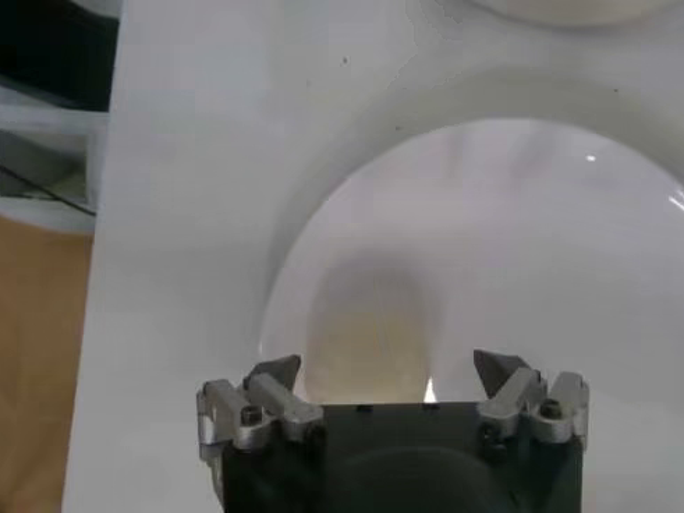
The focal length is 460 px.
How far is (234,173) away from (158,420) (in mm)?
177

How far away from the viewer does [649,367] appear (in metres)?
0.293

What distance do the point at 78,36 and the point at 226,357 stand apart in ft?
2.442

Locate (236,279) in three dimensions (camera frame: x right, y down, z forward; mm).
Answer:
(-72, 16, 323)

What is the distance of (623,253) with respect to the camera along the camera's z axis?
0.294m

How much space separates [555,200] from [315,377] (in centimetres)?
20.0

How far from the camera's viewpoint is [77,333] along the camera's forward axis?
1.103 meters

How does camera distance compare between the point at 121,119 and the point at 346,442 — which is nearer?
the point at 346,442

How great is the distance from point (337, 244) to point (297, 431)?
166mm

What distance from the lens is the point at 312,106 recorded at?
1.064ft

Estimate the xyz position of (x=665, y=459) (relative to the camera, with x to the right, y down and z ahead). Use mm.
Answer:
(218, 137, 289)

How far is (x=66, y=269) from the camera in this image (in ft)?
3.649

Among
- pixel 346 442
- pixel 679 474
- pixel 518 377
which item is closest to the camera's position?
pixel 346 442

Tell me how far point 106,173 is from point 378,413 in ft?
0.886

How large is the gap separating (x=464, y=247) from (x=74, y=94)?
0.803m

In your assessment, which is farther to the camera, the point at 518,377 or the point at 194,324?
the point at 194,324

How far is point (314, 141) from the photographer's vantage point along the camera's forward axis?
1.060 ft

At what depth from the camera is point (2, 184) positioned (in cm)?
90.5

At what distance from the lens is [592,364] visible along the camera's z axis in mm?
297

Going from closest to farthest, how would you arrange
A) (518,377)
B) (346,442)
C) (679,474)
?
(346,442) → (518,377) → (679,474)

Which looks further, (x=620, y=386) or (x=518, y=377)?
(x=620, y=386)

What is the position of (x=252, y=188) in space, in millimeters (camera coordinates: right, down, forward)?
(-61, -47, 325)

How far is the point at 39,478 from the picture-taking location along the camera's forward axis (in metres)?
1.099
